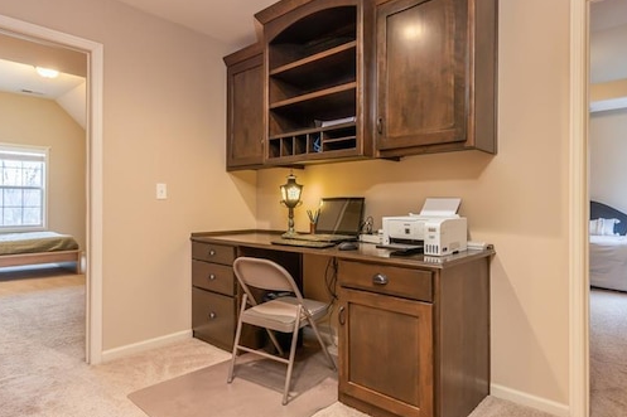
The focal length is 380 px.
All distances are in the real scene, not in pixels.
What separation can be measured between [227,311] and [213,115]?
163 centimetres

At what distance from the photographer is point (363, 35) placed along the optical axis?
216 cm

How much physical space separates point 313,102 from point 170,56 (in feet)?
3.97

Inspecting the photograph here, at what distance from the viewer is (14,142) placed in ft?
22.3

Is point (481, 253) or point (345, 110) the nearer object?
point (481, 253)

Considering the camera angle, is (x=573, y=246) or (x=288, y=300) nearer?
(x=573, y=246)

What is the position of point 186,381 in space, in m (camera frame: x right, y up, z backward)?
(-0.75, -1.03, -2.29)

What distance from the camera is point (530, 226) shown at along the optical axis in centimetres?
189

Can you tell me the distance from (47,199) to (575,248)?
7.93 meters

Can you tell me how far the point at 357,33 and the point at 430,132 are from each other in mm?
740

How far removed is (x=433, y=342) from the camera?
5.20ft

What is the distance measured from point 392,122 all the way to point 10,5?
224cm

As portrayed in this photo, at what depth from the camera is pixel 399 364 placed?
1696mm

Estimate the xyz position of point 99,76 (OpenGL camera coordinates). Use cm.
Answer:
(-138, 85, -268)

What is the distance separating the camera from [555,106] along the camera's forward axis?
1.82 m

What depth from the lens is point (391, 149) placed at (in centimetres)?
210

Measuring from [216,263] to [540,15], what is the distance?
2523 millimetres

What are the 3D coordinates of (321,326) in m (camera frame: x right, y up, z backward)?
(0.07, -0.93, -2.94)

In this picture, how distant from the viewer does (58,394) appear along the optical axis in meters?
2.17

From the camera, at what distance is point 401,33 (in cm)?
205

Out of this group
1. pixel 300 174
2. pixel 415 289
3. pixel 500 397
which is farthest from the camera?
pixel 300 174

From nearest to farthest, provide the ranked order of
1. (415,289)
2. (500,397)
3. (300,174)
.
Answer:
(415,289) → (500,397) → (300,174)

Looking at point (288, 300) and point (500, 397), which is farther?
point (288, 300)
